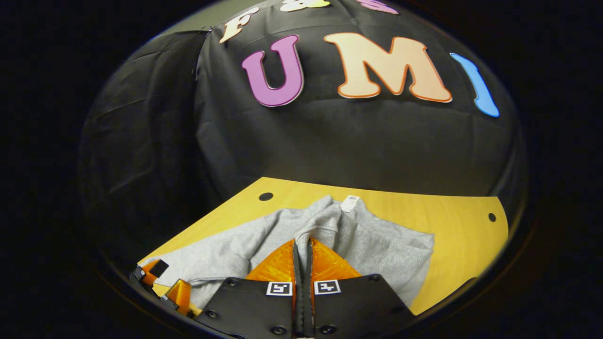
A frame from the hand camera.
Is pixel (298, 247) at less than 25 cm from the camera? Yes
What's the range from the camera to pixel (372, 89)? About 0.34 m.
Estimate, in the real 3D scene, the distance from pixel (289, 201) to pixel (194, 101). I'd say 0.87 m.
